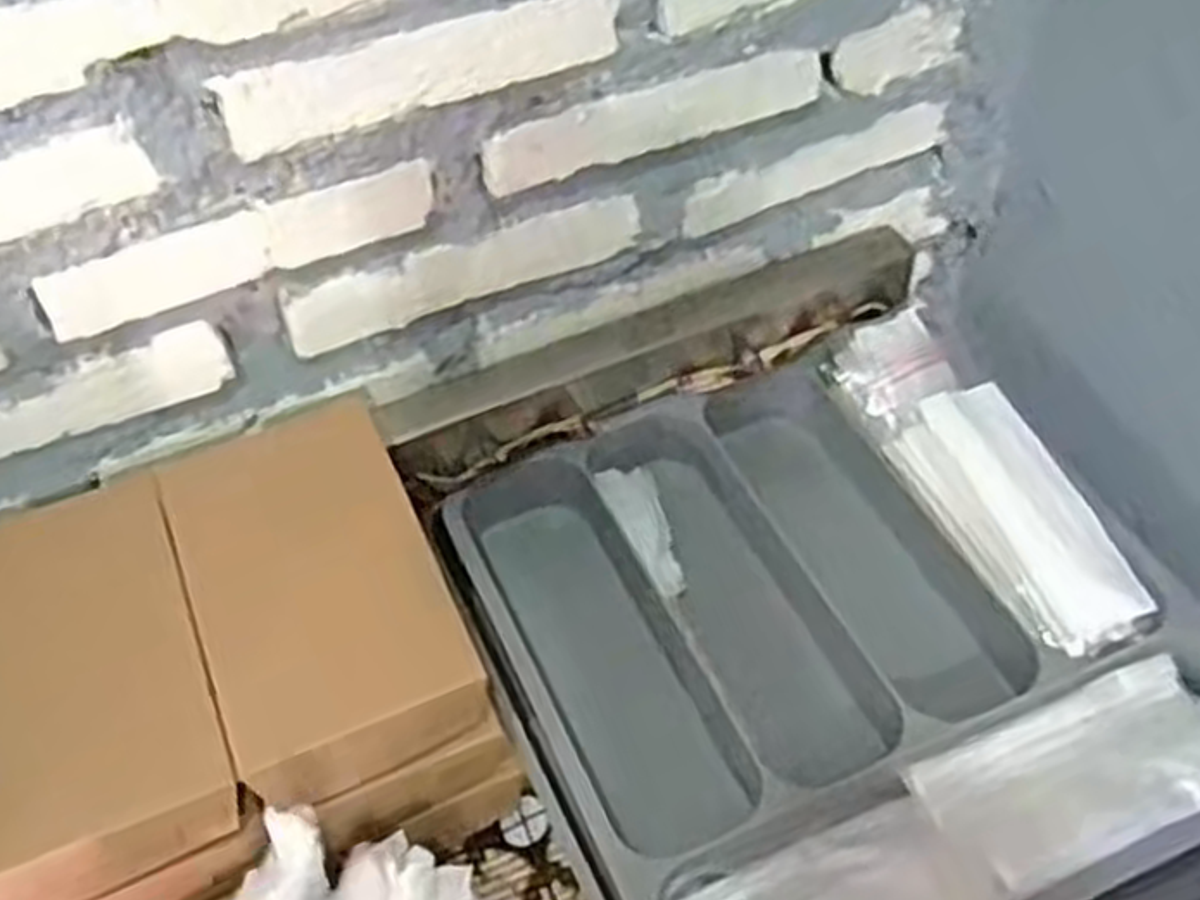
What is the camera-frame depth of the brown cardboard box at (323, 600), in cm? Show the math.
Edges: (252, 432), (381, 777)
Actual size across the line of sight ≈ 17.1 cm
Size in the image = √((381 - 252)² + (777 - 432)²) = 368 px
Focal length ≈ 1240 px
Depth = focal length · actual size / size in the image = 1240 · 17.1 / 368 = 57.6 cm
